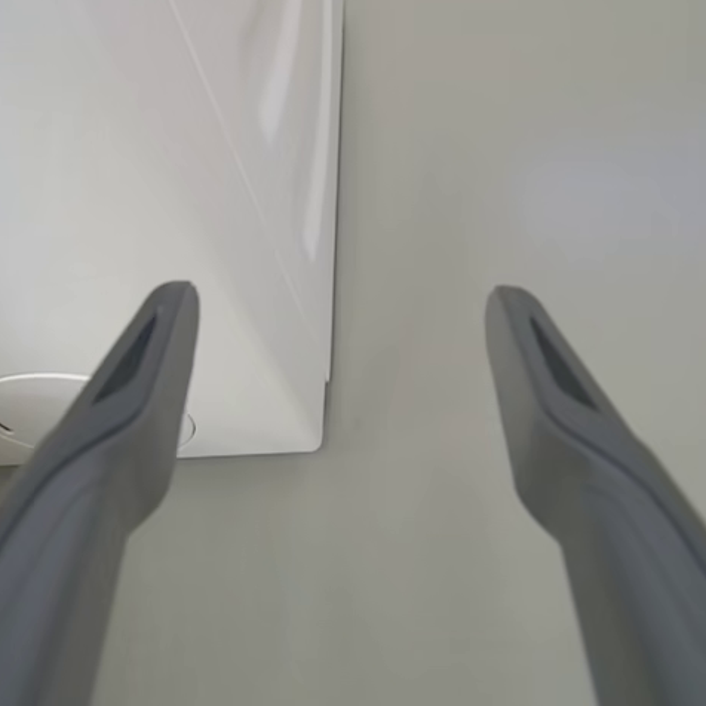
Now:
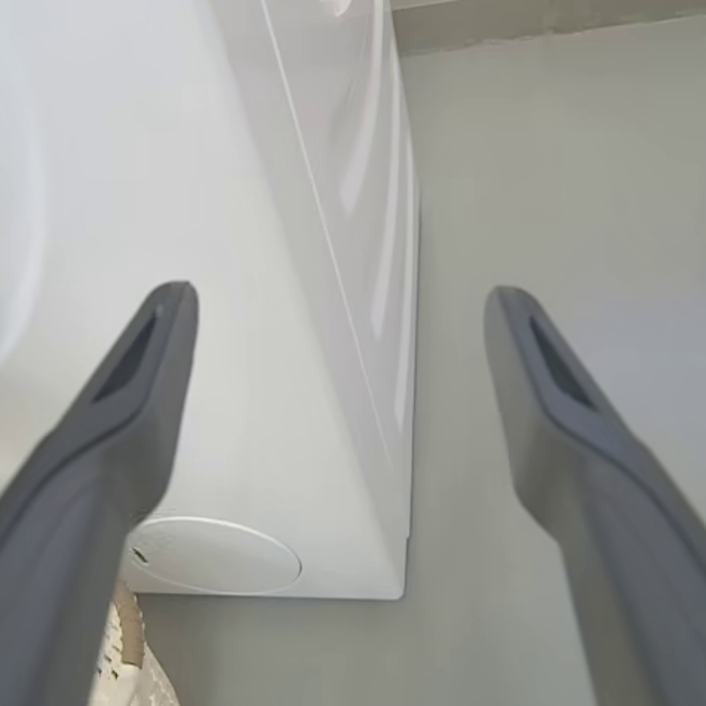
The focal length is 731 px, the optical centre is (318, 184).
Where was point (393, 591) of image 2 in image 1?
[309, 442]
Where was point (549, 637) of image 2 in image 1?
[492, 482]
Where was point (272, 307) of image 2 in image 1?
[55, 61]
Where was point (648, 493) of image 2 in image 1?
on the gripper
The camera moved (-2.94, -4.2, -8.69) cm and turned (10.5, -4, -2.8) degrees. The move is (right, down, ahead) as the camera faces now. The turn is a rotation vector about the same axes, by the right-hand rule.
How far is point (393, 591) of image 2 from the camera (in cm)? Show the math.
In image 1: (309, 442)
Lens distortion: small
Corrected for the turn = (309, 442) rotated by (-10.5, 4, 2.8) degrees = (344, 606)
Parallax in x = 344 − 393 = -49 px
Pixels from centre = 344 − 318 = 26 px
Depth = (focal length × move right − pixels from centre × move ahead) ÷ parallax = (731 × (-2.94) − 26 × (-8.69)) ÷ (-49) = (-2149.14 − (-225.94)) ÷ (-49) = -1923.2 ÷ (-49) = 39.2 cm
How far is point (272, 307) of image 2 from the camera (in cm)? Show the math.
In image 1: (55, 61)
Lens distortion: small
Corrected for the turn = (55, 61) rotated by (-10.5, 4, 2.8) degrees = (118, 186)
Parallax in x = 118 − 272 = -154 px
Pixels from centre = 118 − 318 = -200 px
Depth = (focal length × move right − pixels from centre × move ahead) ÷ parallax = (731 × (-2.94) − (-200) × (-8.69)) ÷ (-154) = (-2149.14 − 1738) ÷ (-154) = -3887.14 ÷ (-154) = 25.2 cm
